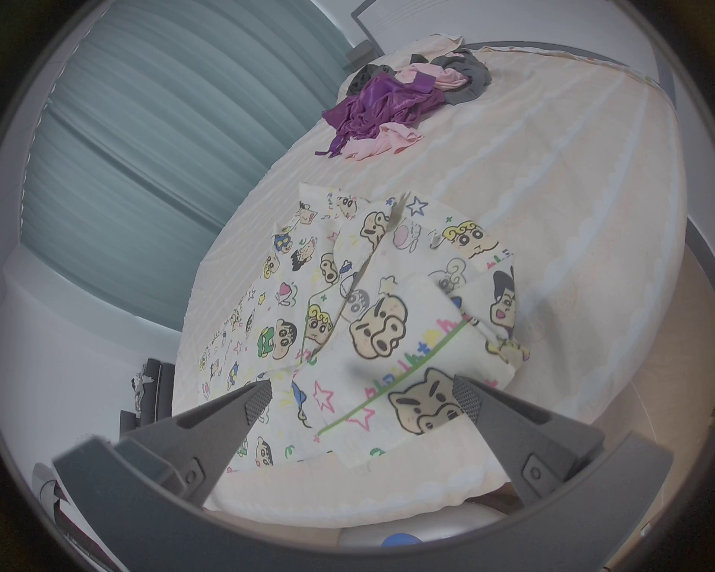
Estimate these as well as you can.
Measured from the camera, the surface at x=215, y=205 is 123.7 cm away.
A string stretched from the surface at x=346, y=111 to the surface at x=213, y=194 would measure 138.2 cm.
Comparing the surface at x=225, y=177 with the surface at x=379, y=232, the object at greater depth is the surface at x=225, y=177.
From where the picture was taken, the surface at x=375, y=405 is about 12.2 cm away.
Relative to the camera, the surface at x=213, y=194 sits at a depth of 118.4 cm.
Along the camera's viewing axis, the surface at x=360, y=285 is 21.1 cm out.
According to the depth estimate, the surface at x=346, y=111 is 35.7 cm from the camera.
